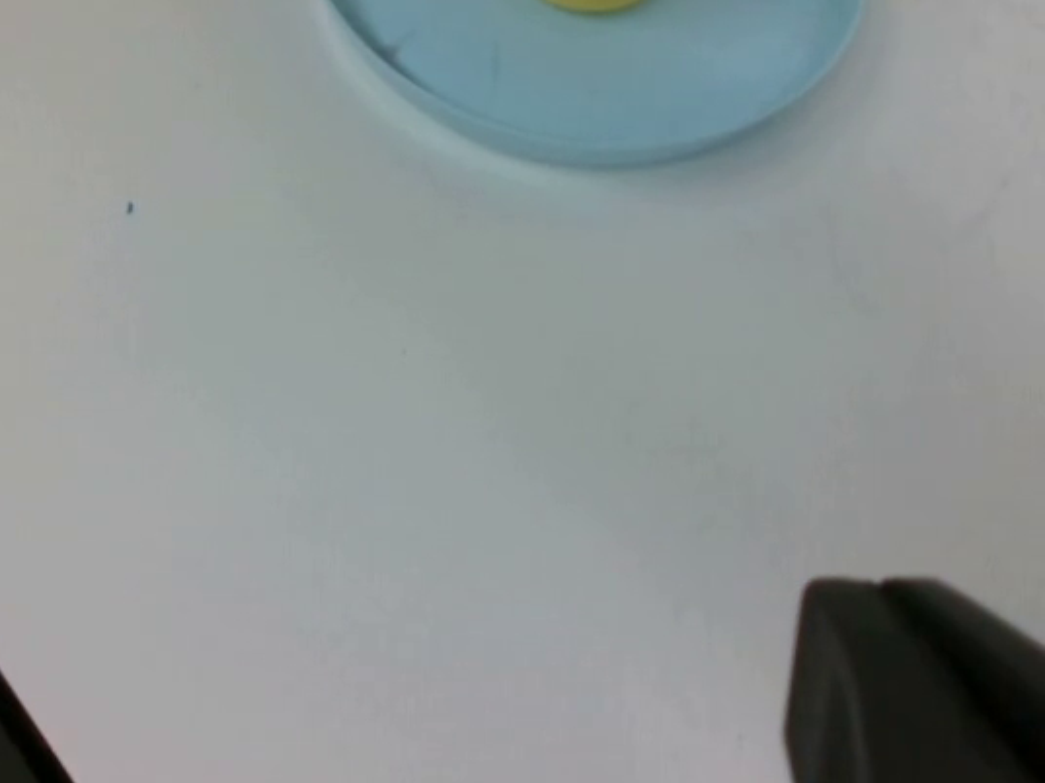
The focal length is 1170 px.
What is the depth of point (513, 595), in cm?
29.6
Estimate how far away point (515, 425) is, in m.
0.317
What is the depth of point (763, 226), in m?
0.347
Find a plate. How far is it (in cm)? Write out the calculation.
Location: (461, 49)
Edges: (338, 11), (858, 11)
Span in pixels = 858 − 338 = 520 px
Physical span ≈ 16.4 cm
Depth = focal length × physical span ÷ span in pixels = 1170 × 16.4 ÷ 520 = 36.9 cm
